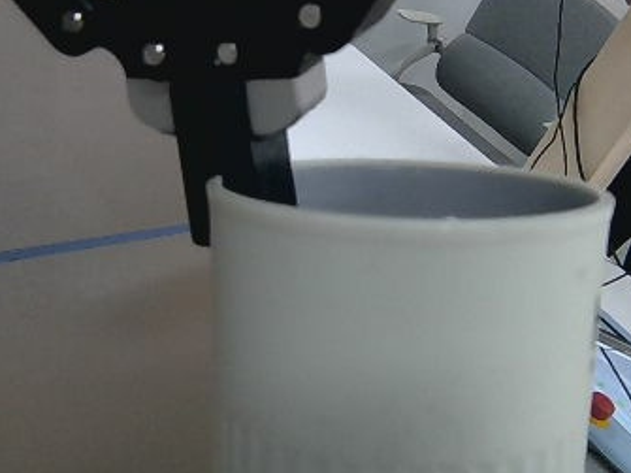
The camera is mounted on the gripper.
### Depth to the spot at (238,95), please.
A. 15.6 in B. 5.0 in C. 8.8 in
C

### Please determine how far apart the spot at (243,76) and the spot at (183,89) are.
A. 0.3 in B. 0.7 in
B

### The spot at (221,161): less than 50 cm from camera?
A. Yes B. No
A

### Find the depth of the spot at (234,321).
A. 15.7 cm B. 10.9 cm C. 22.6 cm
C

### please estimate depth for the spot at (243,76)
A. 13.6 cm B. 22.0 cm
B

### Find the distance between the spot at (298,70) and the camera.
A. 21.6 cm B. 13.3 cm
A

